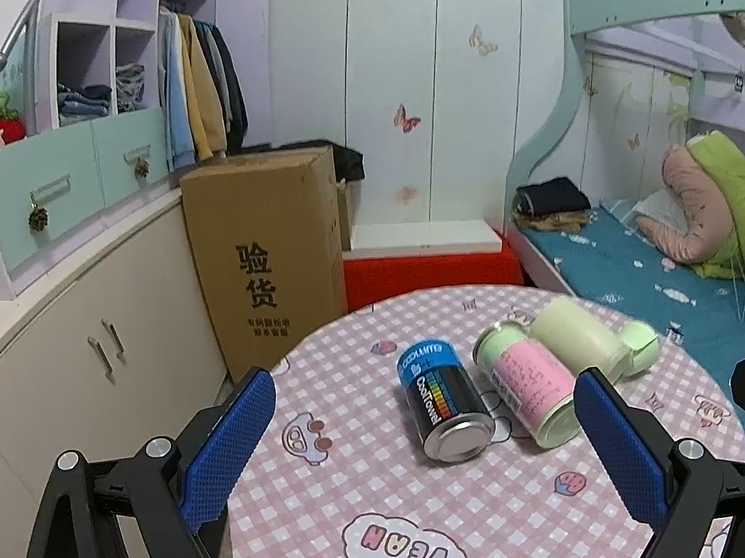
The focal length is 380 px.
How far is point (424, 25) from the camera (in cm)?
141.9
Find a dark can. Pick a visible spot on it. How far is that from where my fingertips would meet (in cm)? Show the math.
Where the fingertips would meet: at (421, 364), depth: about 13.1 cm
Dark can: at (453, 420), depth: about 28.2 cm
Forward = object depth - fingertip depth = 28.2 - 13.1 = 15.1 cm
Right of the fingertips: about 2.6 cm
Down from the fingertips: about 8.8 cm
Straight-line distance = sqrt(forward^2 + right^2 + down^2) = sqrt(15.1^2 + 2.6^2 + 8.8^2) = 17.7 cm
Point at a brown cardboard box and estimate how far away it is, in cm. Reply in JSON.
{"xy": [262, 215], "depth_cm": 99.1}
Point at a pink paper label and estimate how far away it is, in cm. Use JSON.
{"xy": [531, 379], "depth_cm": 32.2}
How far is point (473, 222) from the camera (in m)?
1.812
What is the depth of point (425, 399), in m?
0.310
